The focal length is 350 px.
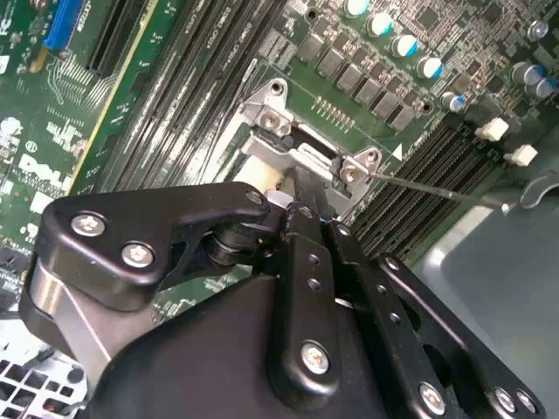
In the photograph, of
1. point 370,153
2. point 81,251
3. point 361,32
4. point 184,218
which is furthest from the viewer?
point 370,153

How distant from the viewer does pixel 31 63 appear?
0.540 ft

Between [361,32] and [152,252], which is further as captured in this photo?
[361,32]

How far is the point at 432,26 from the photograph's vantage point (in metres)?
0.160

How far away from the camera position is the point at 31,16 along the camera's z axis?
154 mm

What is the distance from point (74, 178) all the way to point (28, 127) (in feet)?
0.126

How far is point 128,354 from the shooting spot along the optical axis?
57 mm

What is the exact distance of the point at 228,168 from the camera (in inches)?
7.31

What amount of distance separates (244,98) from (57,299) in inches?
5.11

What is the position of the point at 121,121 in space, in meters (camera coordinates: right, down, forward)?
(-0.079, -0.044, 0.174)

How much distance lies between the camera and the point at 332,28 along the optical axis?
0.524 ft

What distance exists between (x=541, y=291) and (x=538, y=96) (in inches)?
3.92

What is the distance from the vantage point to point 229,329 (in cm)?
6.9

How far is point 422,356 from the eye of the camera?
3.00 inches

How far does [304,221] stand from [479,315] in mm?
101

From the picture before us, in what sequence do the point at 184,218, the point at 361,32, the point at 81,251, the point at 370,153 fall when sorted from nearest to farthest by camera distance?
the point at 81,251, the point at 184,218, the point at 361,32, the point at 370,153

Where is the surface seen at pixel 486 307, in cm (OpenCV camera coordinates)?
(9.4, 4.5, 15.5)

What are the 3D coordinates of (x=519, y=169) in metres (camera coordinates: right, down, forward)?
(0.128, -0.020, 0.181)

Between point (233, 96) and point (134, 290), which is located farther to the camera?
point (233, 96)

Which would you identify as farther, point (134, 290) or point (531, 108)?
point (531, 108)

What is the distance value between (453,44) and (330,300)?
149mm

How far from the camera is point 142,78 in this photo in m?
0.166

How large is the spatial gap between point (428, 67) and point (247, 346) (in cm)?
15.8
